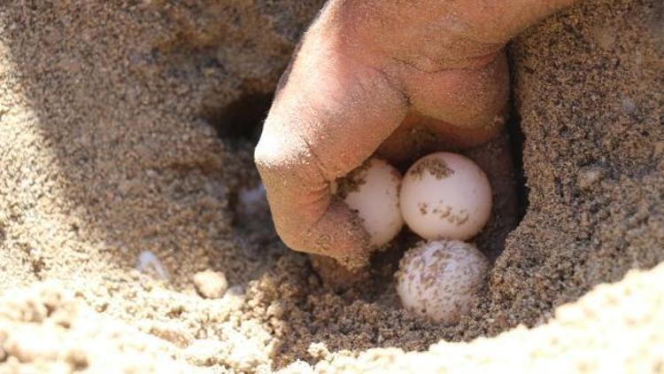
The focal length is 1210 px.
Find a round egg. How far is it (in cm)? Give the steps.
Location: (445, 197)
Edge pixels: (401, 187), (490, 207)
Span in the image = sqrt((490 - 401)^2 + (207 - 187)^2) = 91 px
Real span ≈ 4.0 cm
Depth = focal length * real span / span in the image = 1210 * 4.0 / 91 = 53.2 cm
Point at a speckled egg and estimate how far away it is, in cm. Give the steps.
Location: (440, 279)
Edge pixels: (400, 299), (484, 257)
Span in the image = sqrt((484 - 400)^2 + (299 - 257)^2) = 94 px
Real span ≈ 4.0 cm
Depth = focal length * real span / span in the image = 1210 * 4.0 / 94 = 51.5 cm
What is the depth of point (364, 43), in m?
0.510
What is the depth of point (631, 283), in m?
0.422
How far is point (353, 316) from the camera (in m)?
0.527
